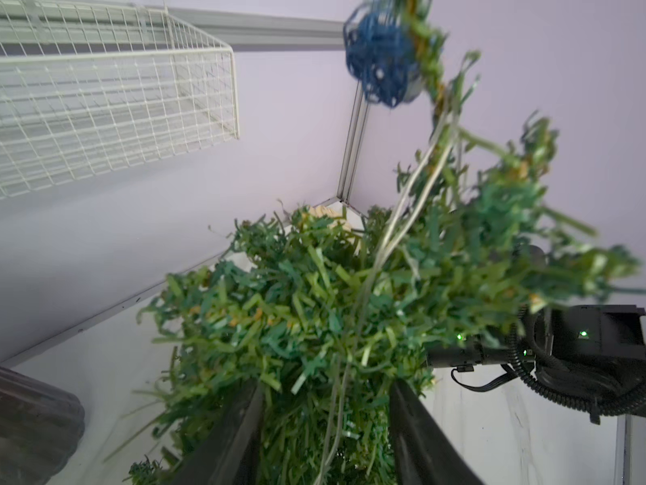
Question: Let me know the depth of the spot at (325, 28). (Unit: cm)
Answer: 48.7 cm

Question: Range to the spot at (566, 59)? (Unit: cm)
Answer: 40.7 cm

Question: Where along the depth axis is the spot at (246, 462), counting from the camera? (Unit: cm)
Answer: 6.2 cm

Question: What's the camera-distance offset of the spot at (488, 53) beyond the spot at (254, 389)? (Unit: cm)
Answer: 39.1 cm

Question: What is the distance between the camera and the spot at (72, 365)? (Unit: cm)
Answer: 41.2 cm

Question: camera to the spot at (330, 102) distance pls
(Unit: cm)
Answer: 61.6 cm

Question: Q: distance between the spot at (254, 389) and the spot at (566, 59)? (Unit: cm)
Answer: 59.9 cm

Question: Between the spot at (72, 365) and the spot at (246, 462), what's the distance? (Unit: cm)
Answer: 51.1 cm

